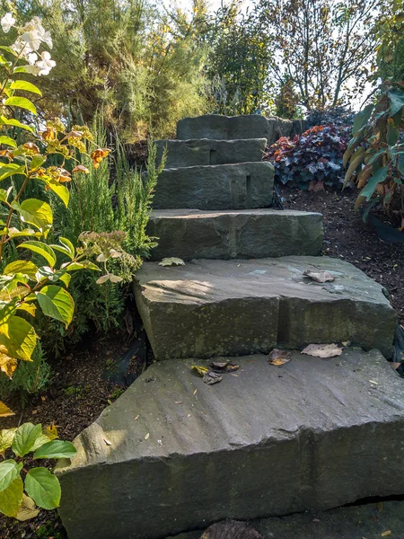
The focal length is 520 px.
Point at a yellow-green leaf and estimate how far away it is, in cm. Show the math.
Pixel: (57, 303)
Opposite edges: (41, 288), (72, 318)
Size in pixels = √((72 − 41)² + (318 − 288)²) = 43 px
True size ≈ 10.0 cm
Distance from the camera = focal length × true size ÷ size in pixels = 520 × 10.0 ÷ 43 = 120.9 cm
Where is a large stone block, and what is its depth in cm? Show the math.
Pixel: (259, 306)
Opposite edges: (138, 306), (393, 310)
Size in pixels = √((393 − 138)² + (310 − 306)²) = 255 px
True size ≈ 88.6 cm
Distance from the camera = focal length × true size ÷ size in pixels = 520 × 88.6 ÷ 255 = 180.7 cm
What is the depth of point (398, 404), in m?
1.526
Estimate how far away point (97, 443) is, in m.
1.425
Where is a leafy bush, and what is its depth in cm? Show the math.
Pixel: (309, 157)
Opposite edges: (267, 160), (345, 148)
Size in pixels = √((345 − 267)² + (160 − 148)²) = 79 px
True size ≈ 51.0 cm
Distance from the camera = focal length × true size ÷ size in pixels = 520 × 51.0 ÷ 79 = 335.7 cm
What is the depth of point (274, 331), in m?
1.803
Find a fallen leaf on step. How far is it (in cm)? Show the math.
Pixel: (322, 350)
Opposite edges: (302, 350), (341, 350)
Size in pixels = 341 − 302 = 39 px
True size ≈ 13.6 cm
Distance from the camera = focal length × true size ÷ size in pixels = 520 × 13.6 ÷ 39 = 181.3 cm
